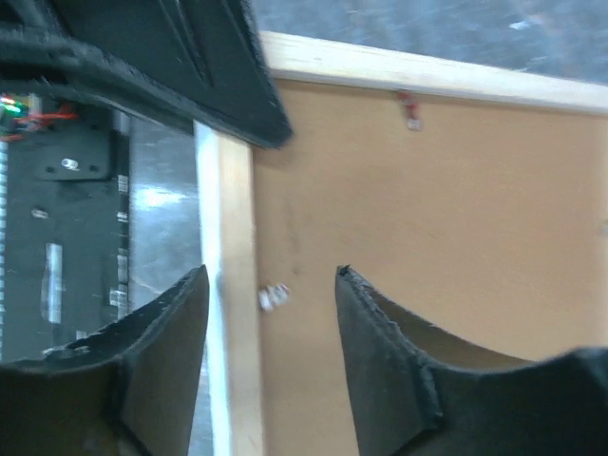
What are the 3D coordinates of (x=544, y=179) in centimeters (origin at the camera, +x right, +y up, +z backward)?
(15.0, 3.1, -26.5)

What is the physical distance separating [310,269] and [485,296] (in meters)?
0.119

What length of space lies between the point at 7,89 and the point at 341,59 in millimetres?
132

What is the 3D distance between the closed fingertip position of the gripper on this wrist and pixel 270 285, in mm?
24

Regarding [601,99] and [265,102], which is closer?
[265,102]

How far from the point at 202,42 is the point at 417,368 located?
0.124 m

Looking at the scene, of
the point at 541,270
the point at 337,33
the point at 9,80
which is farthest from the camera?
the point at 337,33

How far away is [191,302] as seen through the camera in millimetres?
111

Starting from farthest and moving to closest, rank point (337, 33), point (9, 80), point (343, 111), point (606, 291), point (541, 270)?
point (337, 33), point (606, 291), point (541, 270), point (343, 111), point (9, 80)

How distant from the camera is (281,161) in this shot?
17.5 cm

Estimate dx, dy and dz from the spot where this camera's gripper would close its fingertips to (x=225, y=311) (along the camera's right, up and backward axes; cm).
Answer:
(-1.8, -1.5, -0.7)

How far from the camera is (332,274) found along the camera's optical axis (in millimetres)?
189

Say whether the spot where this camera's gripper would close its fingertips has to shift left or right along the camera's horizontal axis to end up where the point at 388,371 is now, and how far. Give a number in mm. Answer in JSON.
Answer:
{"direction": "right", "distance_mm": 28}

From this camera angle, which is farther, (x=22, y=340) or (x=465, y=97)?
(x=22, y=340)

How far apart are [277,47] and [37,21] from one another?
0.086m

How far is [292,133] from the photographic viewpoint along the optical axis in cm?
16.1

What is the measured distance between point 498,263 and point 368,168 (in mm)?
106

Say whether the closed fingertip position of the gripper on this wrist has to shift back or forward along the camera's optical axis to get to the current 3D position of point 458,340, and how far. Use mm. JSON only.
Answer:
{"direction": "back", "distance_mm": 65}

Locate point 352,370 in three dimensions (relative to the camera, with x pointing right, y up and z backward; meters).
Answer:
(0.014, -0.040, -0.116)

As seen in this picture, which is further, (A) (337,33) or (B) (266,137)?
(A) (337,33)

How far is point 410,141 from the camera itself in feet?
0.700

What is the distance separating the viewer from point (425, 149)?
218mm

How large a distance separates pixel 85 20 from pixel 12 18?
1.9 cm

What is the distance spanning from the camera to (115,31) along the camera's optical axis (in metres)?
0.121

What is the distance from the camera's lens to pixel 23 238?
0.360m

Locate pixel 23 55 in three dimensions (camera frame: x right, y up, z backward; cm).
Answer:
(-8.2, 5.0, -11.3)

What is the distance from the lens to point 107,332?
85 millimetres
